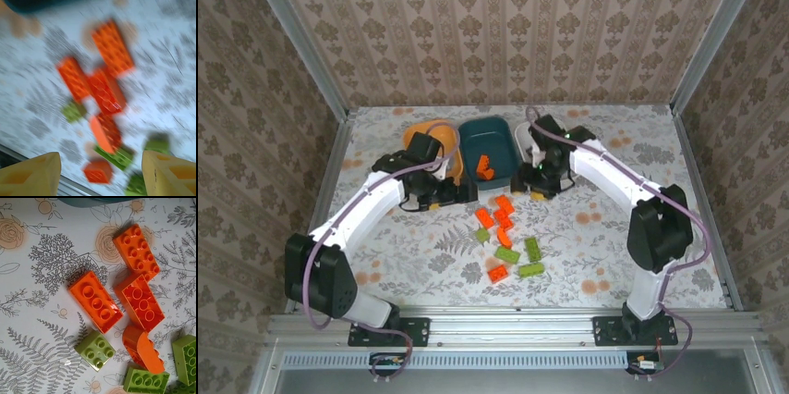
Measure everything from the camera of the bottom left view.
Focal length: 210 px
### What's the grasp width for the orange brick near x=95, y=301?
Looks like 3.0 cm.

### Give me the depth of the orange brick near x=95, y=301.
I'd say 22.8 cm.

